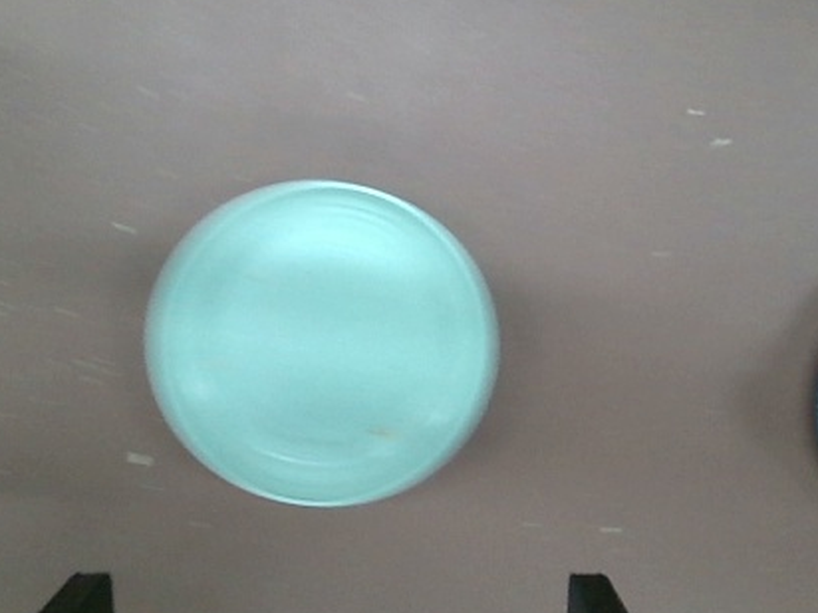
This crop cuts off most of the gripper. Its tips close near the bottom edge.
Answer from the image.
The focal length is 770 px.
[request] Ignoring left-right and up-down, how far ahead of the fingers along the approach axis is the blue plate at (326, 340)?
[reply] Around 31.0 cm to go.
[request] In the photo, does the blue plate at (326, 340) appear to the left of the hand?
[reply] yes
